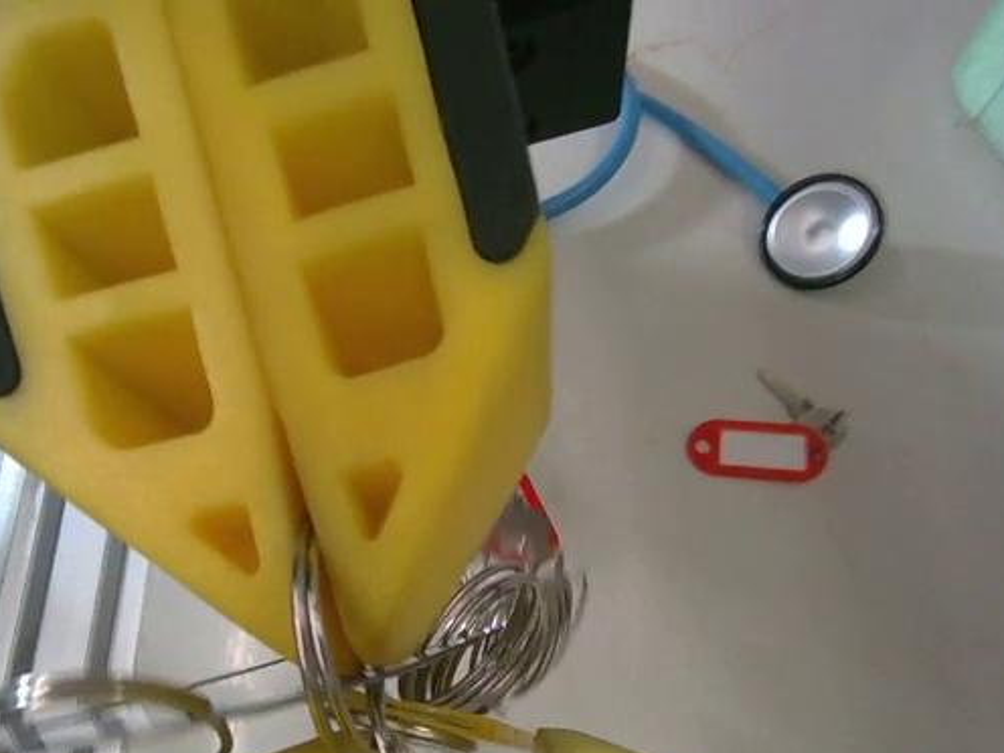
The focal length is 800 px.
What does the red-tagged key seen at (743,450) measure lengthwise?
Approximately 4.9 cm.
